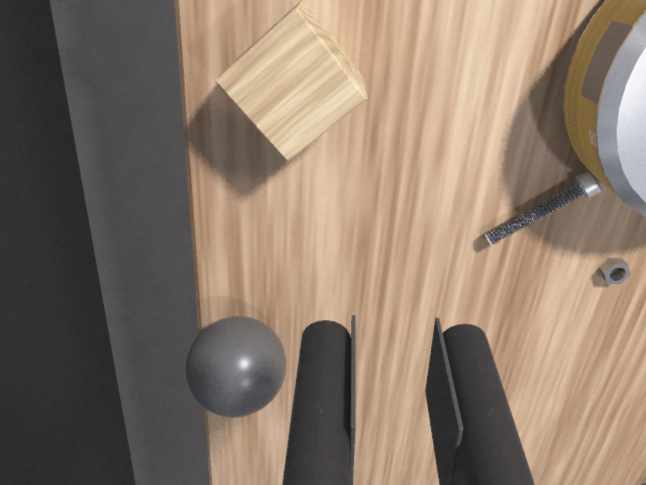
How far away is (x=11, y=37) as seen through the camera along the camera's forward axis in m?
0.66

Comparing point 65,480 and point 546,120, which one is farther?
point 65,480

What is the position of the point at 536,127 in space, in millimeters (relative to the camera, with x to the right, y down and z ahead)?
(77, -41, 184)

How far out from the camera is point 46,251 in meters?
0.78

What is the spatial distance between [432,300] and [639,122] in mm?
105

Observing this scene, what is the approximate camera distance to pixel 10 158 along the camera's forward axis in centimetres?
67.4

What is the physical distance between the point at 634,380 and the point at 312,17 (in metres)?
0.22

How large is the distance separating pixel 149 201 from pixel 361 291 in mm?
731

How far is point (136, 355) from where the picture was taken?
41.10 inches

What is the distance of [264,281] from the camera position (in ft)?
0.72

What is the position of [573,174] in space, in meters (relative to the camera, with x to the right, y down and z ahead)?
(0.094, -0.026, 0.192)

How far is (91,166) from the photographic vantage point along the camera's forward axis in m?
0.85

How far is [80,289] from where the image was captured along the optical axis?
88.8 centimetres

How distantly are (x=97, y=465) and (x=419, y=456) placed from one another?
36.37 inches

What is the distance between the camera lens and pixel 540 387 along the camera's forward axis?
0.802ft

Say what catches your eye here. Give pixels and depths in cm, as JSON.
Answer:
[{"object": "ball", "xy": [235, 367], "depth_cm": 19.6}, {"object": "bolt", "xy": [551, 205], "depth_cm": 19.1}, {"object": "block", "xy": [294, 82], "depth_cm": 14.9}, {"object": "nut", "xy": [619, 274], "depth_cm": 21.0}]

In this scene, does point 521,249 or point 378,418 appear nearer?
point 521,249
